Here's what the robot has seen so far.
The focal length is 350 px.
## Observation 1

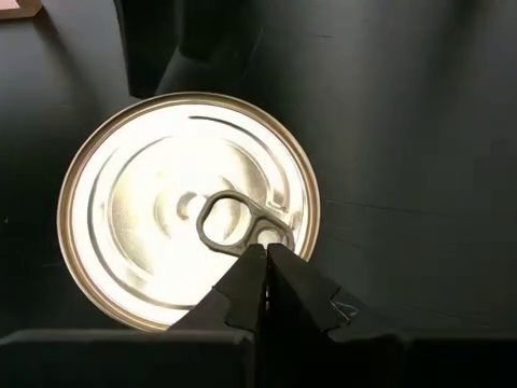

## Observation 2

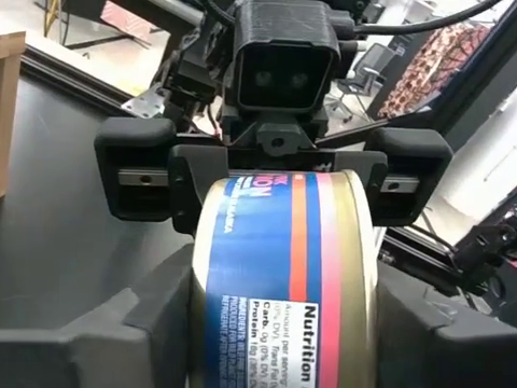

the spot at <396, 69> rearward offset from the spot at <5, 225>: 479.1 centimetres.
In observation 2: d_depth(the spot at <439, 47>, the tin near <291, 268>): 432.8 centimetres.
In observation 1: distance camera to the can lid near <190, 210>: 13.4 centimetres.
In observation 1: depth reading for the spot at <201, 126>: 13.9 centimetres.
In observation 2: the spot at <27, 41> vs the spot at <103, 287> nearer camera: The spot at <103, 287>.
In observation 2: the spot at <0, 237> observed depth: 29.6 centimetres.
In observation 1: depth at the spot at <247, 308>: 6.5 centimetres.
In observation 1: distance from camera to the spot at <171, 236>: 12.9 centimetres.
